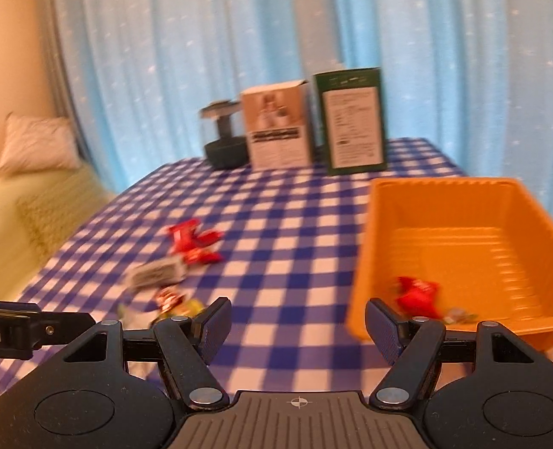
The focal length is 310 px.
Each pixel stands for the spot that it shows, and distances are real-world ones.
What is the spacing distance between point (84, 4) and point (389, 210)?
5.235 feet

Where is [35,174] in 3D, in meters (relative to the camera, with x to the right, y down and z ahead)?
(-1.129, -0.233, 1.157)

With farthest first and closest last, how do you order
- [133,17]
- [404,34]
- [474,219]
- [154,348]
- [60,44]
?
[60,44] → [133,17] → [404,34] → [474,219] → [154,348]

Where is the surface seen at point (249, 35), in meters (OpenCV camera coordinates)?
(-0.094, -0.584, 0.866)

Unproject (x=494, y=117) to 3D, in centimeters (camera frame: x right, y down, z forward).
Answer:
(59.5, -29.7, 69.0)

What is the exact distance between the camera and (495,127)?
701 millimetres

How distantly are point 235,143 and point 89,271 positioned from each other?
483 mm

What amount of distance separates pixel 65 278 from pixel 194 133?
838 millimetres

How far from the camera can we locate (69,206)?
3.908ft

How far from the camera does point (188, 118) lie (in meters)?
1.138

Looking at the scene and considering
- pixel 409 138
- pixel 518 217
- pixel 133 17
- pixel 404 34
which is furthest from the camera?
pixel 133 17

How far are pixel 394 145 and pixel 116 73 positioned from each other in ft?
3.931

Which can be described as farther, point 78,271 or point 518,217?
point 78,271

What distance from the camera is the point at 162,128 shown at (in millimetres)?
1191

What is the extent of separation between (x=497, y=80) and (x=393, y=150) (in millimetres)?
380

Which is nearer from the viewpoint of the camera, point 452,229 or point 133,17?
point 452,229

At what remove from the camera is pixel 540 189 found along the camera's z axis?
0.684m

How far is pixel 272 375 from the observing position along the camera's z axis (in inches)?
9.85

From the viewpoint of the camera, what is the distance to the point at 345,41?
0.776 m

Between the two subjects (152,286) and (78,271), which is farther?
(78,271)

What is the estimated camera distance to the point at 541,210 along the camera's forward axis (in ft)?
0.863

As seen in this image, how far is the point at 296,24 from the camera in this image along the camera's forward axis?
29.05 inches

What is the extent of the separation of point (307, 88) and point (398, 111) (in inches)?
11.04
